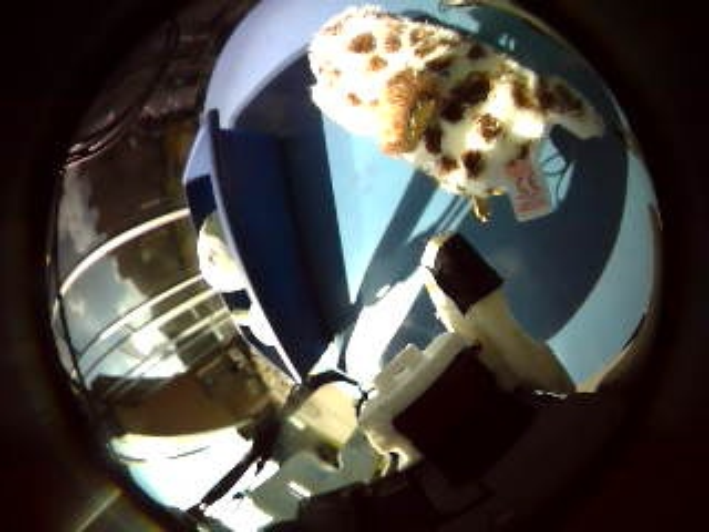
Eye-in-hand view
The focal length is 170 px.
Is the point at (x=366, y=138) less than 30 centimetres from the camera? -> Yep
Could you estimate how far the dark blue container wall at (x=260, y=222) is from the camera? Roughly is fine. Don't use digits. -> Seventeen centimetres
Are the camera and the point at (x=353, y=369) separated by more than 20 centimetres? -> Yep
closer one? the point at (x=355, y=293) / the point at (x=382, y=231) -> The point at (x=382, y=231)
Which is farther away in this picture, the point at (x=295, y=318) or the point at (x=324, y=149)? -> The point at (x=295, y=318)
